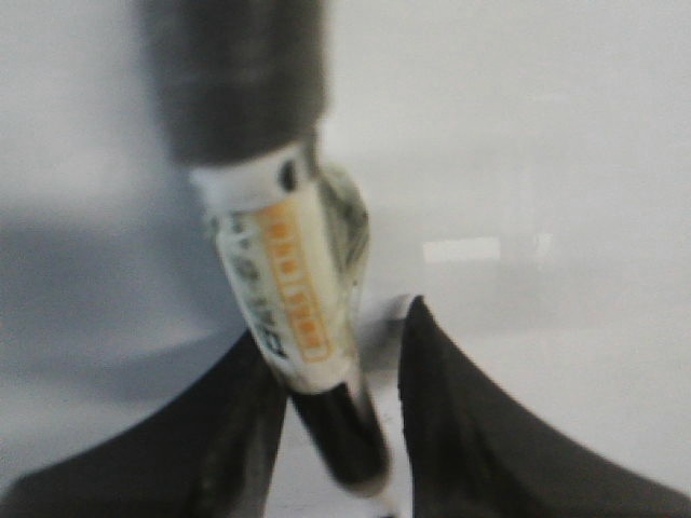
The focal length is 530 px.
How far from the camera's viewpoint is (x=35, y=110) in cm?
10.2

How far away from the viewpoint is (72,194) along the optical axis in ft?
0.355

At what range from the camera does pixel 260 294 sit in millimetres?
81

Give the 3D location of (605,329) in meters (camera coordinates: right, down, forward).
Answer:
(0.065, 0.024, 0.135)

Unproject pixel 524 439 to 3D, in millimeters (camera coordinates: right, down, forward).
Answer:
(24, 28, 73)

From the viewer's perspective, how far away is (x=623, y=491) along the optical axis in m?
0.061

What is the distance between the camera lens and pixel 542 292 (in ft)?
0.421

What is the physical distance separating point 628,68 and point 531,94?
2.0 centimetres

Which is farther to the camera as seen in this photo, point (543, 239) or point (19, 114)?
point (543, 239)

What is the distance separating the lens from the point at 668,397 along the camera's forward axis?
0.483 ft

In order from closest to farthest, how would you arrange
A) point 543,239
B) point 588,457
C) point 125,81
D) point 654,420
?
point 588,457 < point 125,81 < point 543,239 < point 654,420

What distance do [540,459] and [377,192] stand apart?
0.201 feet

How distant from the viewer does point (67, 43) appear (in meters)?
0.099

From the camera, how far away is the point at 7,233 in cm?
11.0

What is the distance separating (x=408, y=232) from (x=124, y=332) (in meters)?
0.065

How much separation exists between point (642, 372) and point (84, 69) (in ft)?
0.496

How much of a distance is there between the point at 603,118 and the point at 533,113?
0.015 meters

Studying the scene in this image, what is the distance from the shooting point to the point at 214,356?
0.401ft

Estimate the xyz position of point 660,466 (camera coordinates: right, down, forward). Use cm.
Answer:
(9.3, 6.9, 15.8)

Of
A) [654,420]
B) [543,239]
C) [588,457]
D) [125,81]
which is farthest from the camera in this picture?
[654,420]

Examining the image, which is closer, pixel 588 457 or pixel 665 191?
pixel 588 457

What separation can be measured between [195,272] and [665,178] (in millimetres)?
105

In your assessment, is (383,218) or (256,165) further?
(383,218)
